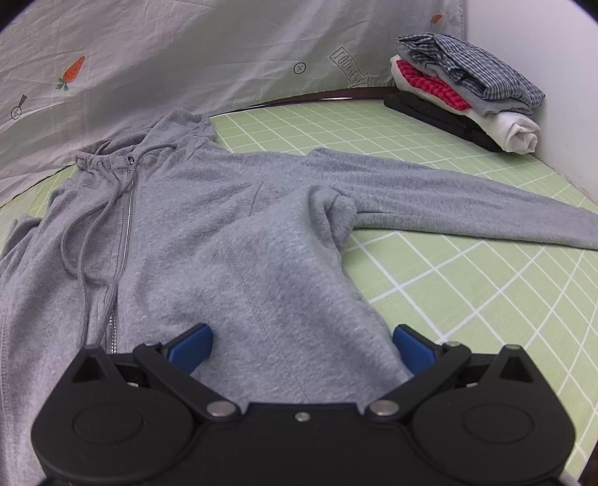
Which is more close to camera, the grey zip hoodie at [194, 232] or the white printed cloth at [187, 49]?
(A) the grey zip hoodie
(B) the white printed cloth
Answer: A
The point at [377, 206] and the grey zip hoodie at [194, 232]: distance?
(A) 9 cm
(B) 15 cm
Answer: B
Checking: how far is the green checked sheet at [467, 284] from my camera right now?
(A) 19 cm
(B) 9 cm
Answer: A
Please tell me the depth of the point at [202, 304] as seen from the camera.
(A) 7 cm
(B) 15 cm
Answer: B
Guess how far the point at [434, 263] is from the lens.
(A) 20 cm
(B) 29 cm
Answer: A
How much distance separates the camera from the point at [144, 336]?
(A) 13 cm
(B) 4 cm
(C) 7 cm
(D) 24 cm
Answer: A
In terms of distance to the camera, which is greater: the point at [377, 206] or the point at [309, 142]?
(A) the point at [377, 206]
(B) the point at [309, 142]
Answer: B
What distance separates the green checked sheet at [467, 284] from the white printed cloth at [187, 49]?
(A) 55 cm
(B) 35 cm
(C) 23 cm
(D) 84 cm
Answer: A
